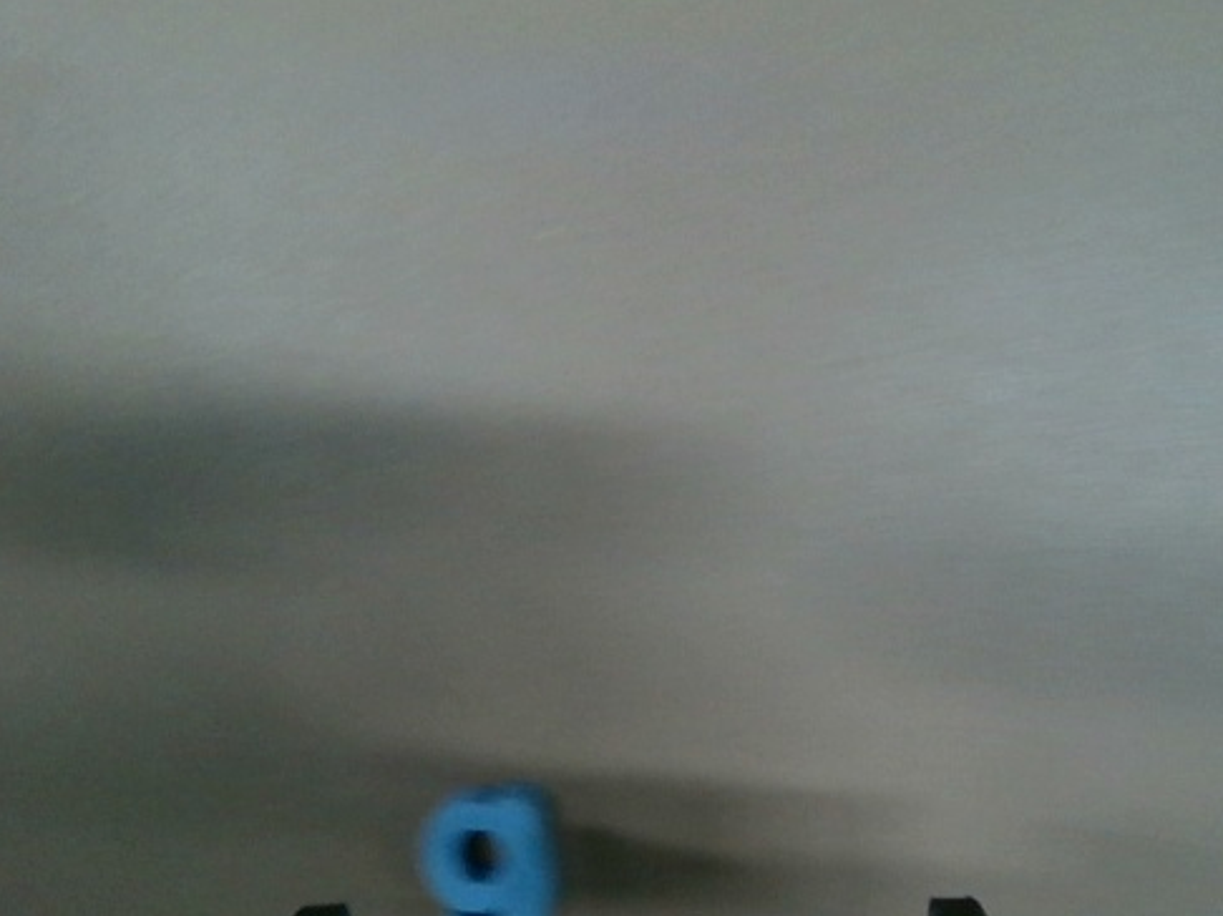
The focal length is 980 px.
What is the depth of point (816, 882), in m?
0.201
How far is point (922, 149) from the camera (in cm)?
18.2
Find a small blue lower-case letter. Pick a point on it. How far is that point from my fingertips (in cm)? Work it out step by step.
Where the fingertips would meet: pixel (643, 914), depth ~ 16.4 cm
Small blue lower-case letter: pixel (486, 851), depth ~ 20.0 cm
Ahead = object depth - fingertip depth = 20.0 - 16.4 = 3.6 cm
Right of the fingertips ~ -3.5 cm
Down from the fingertips ~ 0.0 cm
Straight-line distance = sqrt(ahead**2 + right**2 + down**2) = sqrt(3.6**2 + (-3.5)**2 + 0.0**2) = 5.0 cm
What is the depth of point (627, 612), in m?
0.195
